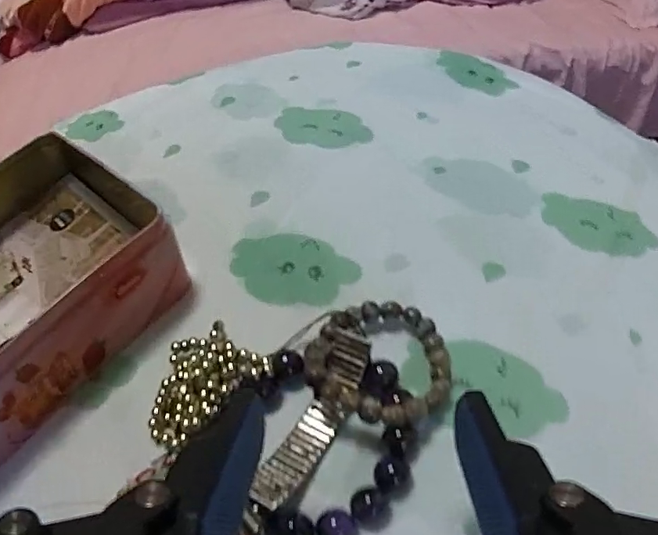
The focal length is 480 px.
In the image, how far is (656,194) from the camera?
0.795 ft

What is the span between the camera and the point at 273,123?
320mm

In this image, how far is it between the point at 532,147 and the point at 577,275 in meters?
0.105

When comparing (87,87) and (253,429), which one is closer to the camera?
(253,429)

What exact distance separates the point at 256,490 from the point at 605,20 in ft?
3.973

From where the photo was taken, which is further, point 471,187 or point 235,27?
point 235,27

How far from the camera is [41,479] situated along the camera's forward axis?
0.166 meters

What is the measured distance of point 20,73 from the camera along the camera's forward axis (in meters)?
0.920

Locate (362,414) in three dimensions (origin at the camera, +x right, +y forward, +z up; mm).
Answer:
(12, 169, -53)

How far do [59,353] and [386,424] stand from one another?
0.460ft

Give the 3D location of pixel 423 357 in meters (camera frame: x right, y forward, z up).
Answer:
(0.040, 0.196, -0.038)

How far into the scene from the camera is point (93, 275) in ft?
0.599

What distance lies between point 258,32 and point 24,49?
74.4 cm

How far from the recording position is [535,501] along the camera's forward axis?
0.241 feet

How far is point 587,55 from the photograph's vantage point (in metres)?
0.801

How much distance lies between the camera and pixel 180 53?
0.816 m

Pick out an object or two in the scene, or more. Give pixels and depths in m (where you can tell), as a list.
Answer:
- metal watch band (305,437)
- bed (263,25): 0.869 m
- gold bead chain (195,382)
- open pink tin (53,365): 0.181 m
- desk (602,296): 0.203 m
- grey-brown bead bracelet (407,359)
